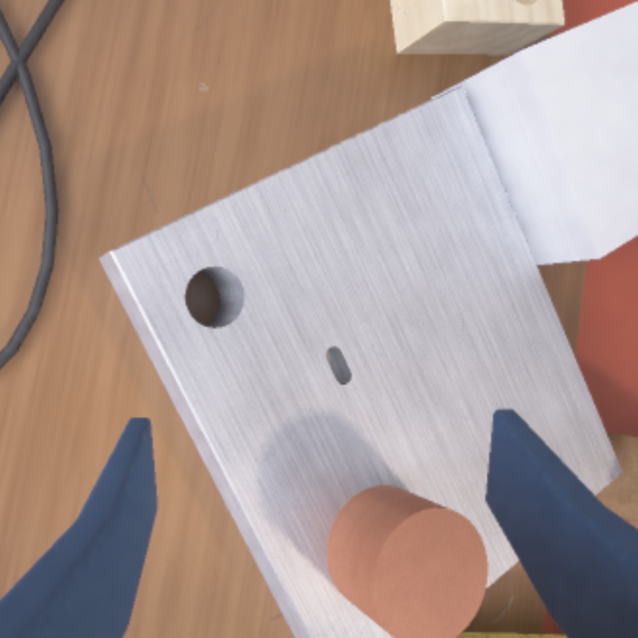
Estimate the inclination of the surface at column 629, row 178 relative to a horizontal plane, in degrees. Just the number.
0

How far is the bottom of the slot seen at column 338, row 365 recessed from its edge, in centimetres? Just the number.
0.5

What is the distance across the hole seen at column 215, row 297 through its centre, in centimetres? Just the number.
1.5

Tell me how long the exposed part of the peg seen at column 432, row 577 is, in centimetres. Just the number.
2.3

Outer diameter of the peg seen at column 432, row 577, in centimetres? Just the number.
3.2

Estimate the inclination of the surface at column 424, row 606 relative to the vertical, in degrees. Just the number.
90

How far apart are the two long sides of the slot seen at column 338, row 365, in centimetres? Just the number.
0.5

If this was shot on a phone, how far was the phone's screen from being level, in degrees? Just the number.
26

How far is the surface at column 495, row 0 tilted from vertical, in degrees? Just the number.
90

